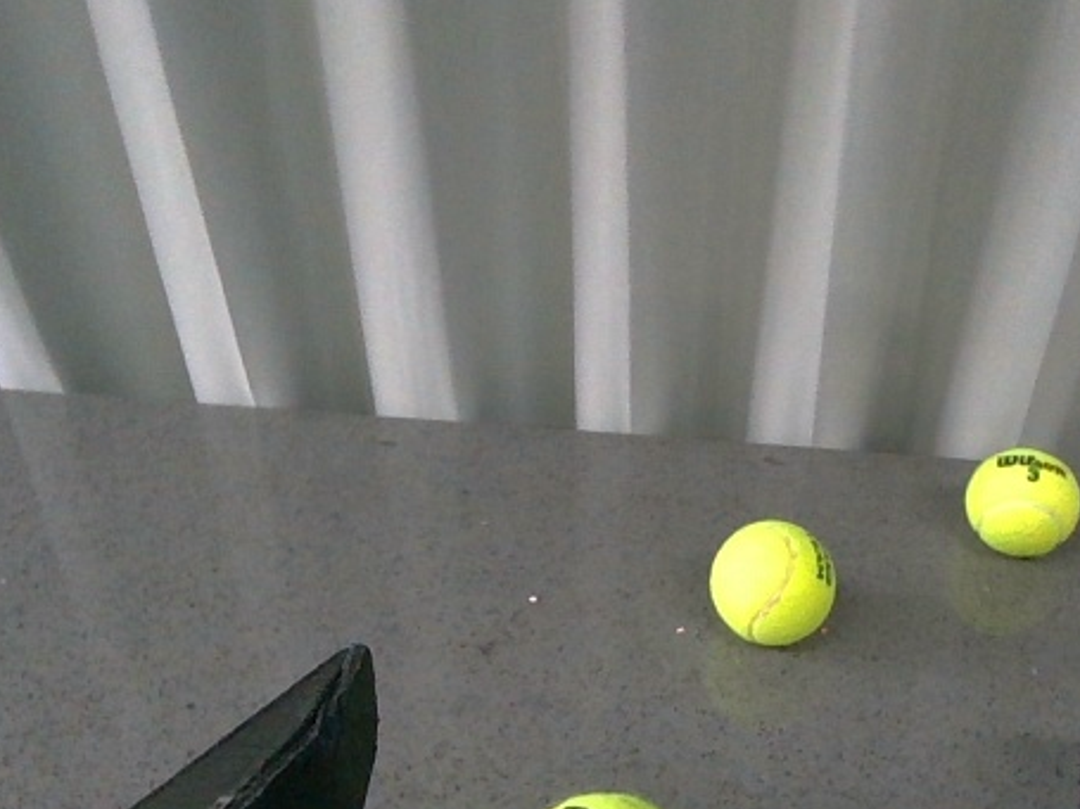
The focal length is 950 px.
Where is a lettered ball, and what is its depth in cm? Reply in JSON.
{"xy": [1026, 492], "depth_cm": 57.0}
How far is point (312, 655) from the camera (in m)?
0.487
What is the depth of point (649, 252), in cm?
63.6
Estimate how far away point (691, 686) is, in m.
0.483
